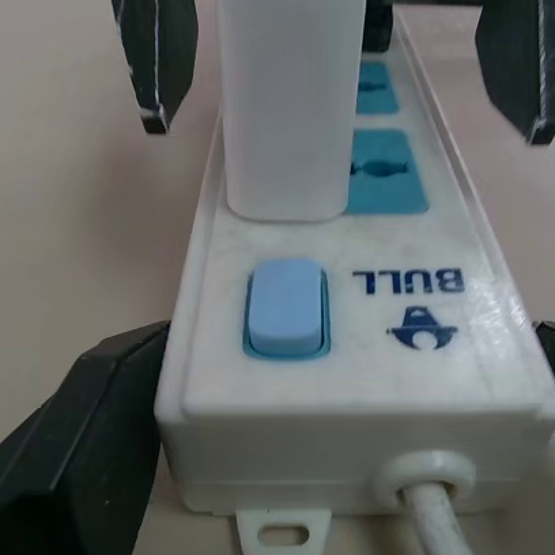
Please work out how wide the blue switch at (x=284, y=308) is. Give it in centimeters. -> ~1.3 centimeters
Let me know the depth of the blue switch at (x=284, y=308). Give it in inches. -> ~3.4 inches
